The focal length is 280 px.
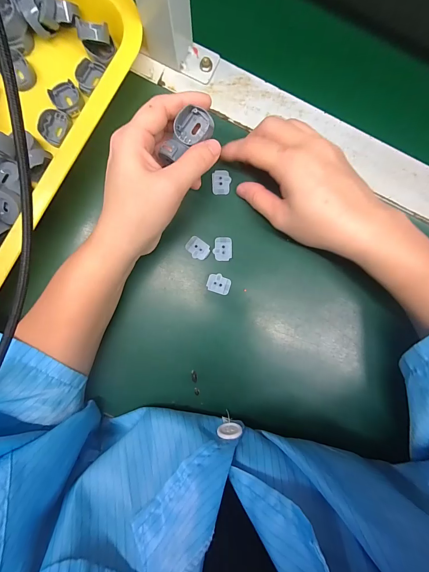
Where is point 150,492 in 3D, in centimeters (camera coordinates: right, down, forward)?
(-4.5, 14.4, 19.5)

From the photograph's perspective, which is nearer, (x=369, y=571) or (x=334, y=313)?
(x=369, y=571)

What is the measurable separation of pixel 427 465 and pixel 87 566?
0.792ft

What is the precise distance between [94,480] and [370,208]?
27.8 cm

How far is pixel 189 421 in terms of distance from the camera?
224mm

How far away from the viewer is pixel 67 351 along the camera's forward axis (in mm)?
206

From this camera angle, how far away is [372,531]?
153mm

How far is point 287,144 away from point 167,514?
26.2 centimetres

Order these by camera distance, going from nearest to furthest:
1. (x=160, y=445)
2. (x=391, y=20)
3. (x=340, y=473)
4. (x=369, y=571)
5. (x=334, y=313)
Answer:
(x=369, y=571)
(x=340, y=473)
(x=160, y=445)
(x=334, y=313)
(x=391, y=20)

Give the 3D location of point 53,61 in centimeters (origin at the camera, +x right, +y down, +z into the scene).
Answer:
(-14.6, -20.4, 25.1)

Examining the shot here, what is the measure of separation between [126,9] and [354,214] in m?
0.241

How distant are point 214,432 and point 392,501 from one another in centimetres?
12.5

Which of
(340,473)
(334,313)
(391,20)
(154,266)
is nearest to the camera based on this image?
(340,473)

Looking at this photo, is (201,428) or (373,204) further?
(201,428)

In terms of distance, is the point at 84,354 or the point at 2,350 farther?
the point at 84,354

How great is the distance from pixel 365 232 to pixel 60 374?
24.5cm

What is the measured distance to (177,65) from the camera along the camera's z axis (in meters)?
0.248

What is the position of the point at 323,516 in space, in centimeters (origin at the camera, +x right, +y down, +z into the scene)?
(7.1, 14.8, 17.8)

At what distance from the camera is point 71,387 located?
21.8cm

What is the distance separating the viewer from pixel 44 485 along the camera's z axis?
0.181 meters

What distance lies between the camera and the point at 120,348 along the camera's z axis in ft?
0.970

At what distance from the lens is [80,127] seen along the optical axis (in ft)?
0.727

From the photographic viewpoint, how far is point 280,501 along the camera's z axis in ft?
0.556
